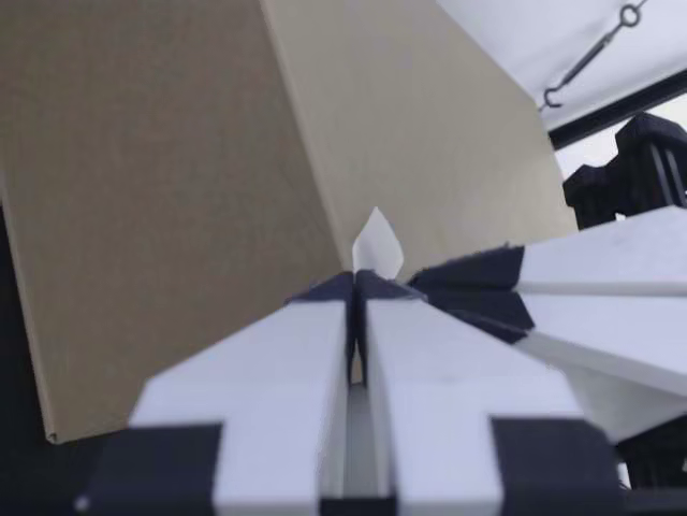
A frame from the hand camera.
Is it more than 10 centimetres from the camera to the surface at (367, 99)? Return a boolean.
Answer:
true
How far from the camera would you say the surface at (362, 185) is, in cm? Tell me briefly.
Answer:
About 20 centimetres from the camera.
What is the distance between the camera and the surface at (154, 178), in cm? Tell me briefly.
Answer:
Somewhere near 20 centimetres.
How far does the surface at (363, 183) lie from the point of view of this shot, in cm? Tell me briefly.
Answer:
The surface at (363, 183) sits about 20 centimetres away.
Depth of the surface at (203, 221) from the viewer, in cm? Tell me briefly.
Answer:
About 19 centimetres from the camera.
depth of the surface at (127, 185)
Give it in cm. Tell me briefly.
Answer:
Its depth is about 21 centimetres.
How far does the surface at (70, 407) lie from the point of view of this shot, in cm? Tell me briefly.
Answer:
Close to 22 centimetres.
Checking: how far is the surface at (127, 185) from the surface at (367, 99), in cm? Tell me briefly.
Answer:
It comes to 8 centimetres.
